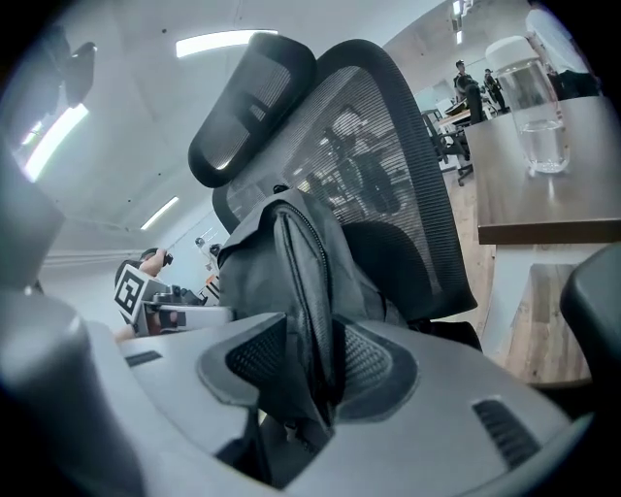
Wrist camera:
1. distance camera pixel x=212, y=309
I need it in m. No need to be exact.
It's about 0.16 m away.
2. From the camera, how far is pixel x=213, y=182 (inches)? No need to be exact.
The camera is 12 in from pixel x=213, y=182.
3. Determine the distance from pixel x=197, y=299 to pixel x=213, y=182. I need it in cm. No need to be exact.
Around 472 cm.
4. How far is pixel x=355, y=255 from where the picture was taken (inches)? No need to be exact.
Somewhere near 10 in.
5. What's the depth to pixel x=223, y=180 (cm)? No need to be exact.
Somewhere near 32 cm.
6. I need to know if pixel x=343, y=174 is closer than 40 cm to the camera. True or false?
true
